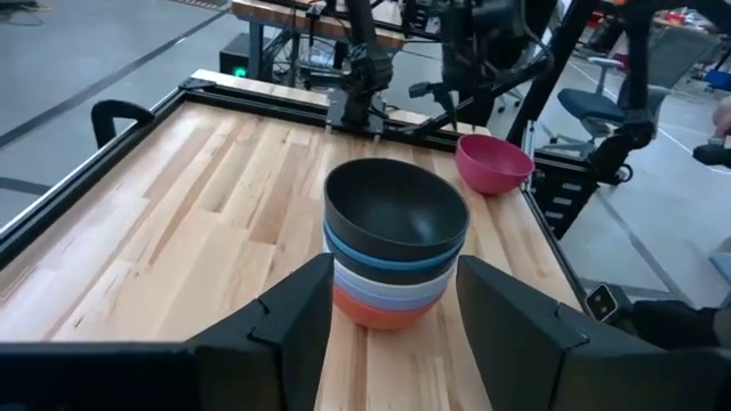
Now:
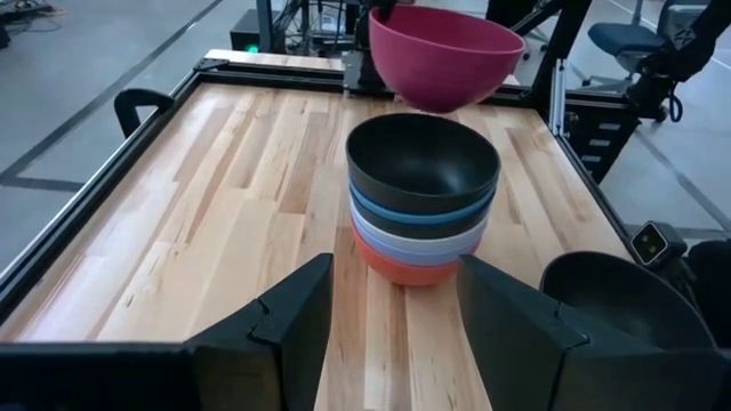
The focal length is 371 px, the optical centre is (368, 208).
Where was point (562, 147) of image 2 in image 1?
[528, 203]
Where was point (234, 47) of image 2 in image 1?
[222, 68]
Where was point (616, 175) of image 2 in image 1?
[575, 232]
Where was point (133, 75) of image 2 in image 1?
[112, 81]
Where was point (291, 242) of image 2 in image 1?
[259, 272]
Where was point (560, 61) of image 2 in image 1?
[531, 122]
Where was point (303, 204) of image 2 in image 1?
[274, 235]
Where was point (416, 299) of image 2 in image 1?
[378, 343]
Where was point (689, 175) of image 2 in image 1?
[640, 236]
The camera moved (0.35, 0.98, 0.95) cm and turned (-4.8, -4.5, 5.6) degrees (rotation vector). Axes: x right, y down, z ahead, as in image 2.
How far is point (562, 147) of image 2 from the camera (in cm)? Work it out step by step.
In image 1: (528, 203)
Lens distortion: small
Without the rotation = (528, 203) rotated by (4.8, 4.5, -5.6) degrees = (562, 153)
Disparity in y = 153 - 147 = 6 px, too small to triangulate
Depth: about 70.3 cm
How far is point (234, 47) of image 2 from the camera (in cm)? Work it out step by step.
In image 1: (222, 68)
Lens distortion: small
Without the rotation = (222, 68) rotated by (4.8, 4.5, -5.6) degrees = (236, 50)
Disparity in y = 50 - 47 = 3 px, too small to triangulate
Depth: about 213.2 cm
